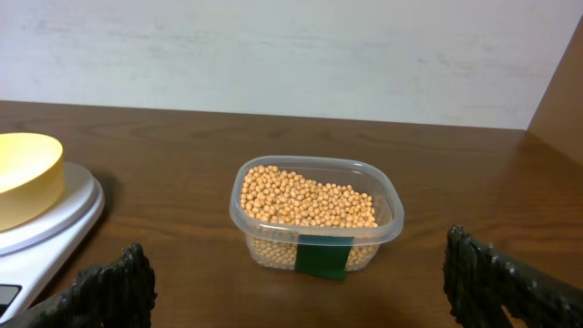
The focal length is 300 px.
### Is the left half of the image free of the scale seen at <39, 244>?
No

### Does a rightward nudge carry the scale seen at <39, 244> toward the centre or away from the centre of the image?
Toward the centre

